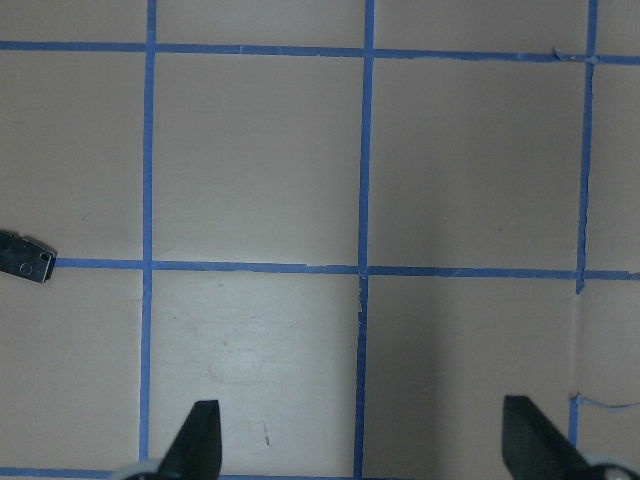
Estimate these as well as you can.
1. What depth would a depth sensor at the camera report for point (x=54, y=236), in inches? Just the number.
20.2
2. Quick one: depth of point (x=328, y=380), in inches? Just the number.
20.5
3. how far away is point (x=486, y=262) from point (x=328, y=380)
Give it in inches. Just the number.
8.7
4. Give me the depth of point (x=345, y=101). Give it in inches. Just the number.
20.1
5. Give an estimate of the distance between point (x=54, y=236) and point (x=345, y=101). Give it in inches. Just the number.
14.0
6. What's the depth of point (x=350, y=155) in this frame, in inches? Just the number.
20.2
